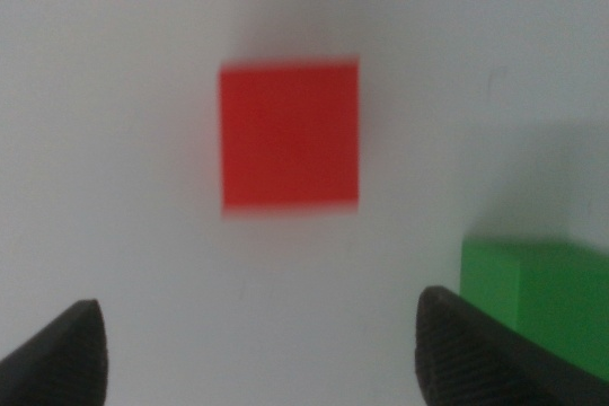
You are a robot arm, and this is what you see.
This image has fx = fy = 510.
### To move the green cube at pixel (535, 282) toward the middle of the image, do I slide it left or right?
left

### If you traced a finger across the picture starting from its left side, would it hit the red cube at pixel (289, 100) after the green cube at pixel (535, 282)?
no

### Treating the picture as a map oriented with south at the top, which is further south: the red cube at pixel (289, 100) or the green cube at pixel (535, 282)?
the red cube

